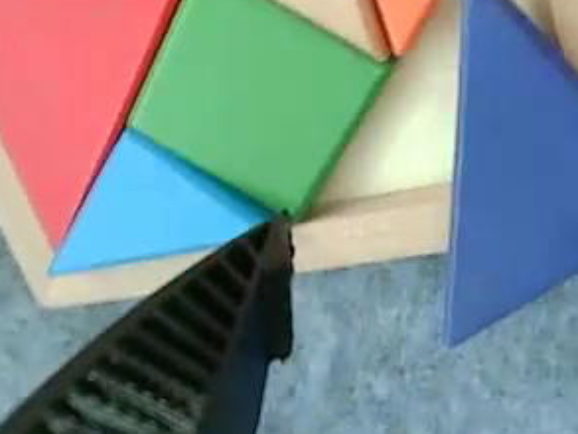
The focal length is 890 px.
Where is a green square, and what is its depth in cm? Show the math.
Pixel: (253, 93)
Edges: (163, 43), (344, 143)
Size in the image = √((344 - 163)² + (143 - 43)²) = 207 px
Actual size ≈ 3.4 cm
Depth = focal length · actual size / size in the image = 890 · 3.4 / 207 = 14.6 cm
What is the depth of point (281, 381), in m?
0.18
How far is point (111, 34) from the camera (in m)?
0.15
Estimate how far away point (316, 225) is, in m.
0.16
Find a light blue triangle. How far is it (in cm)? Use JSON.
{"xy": [152, 206], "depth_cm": 15.8}
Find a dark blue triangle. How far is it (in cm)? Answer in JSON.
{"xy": [551, 170], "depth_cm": 12.9}
